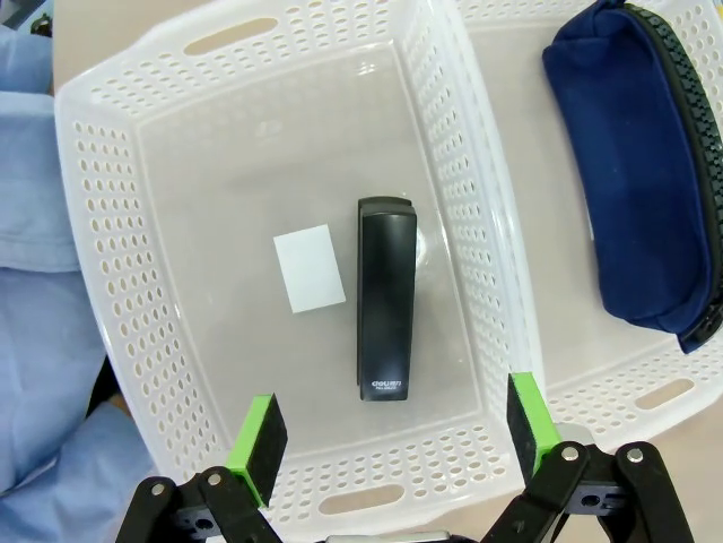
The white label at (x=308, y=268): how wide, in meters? 0.034 meters
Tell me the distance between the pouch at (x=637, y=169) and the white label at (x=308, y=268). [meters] 0.214 meters
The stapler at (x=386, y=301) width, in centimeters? 3.0 centimeters
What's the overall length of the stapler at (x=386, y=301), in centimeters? 11.5 centimeters
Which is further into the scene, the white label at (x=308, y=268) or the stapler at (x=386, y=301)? The white label
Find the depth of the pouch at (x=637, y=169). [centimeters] 20.1 centimeters
